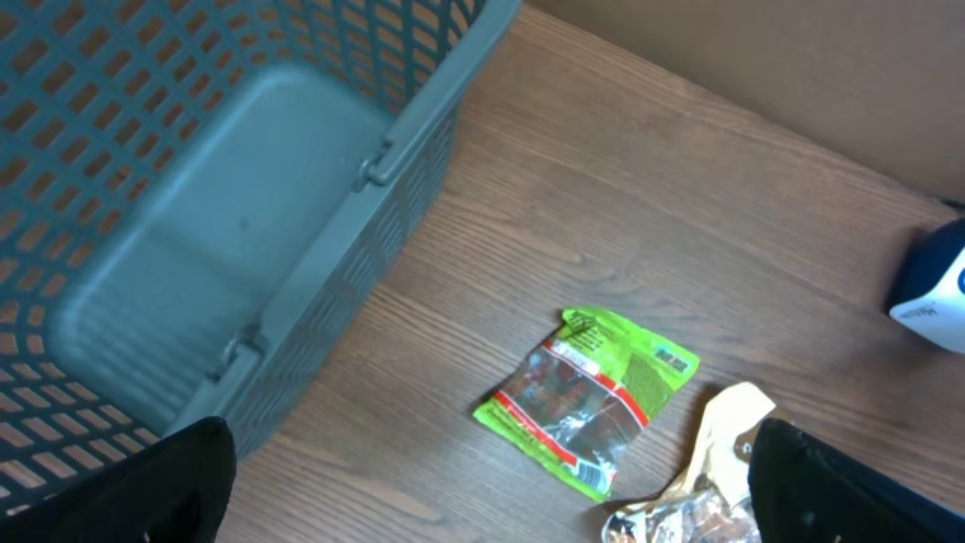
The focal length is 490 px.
Give your best guess for how wide the packet seen at (x=597, y=379) is. No need to be exact. Use a full sentence.
The real-world width of the packet seen at (x=597, y=379) is close to 12cm.
how far is the packet seen at (x=597, y=379) from the basket seen at (x=229, y=127) in real life
No need to be exact. Use a full sentence.
Measured in 3D, the distance from the basket seen at (x=229, y=127) to the packet seen at (x=597, y=379) is 45cm.
What's the depth to the basket? No need to be exact. Use a full sentence.
By my estimate, the basket is 51cm from the camera.
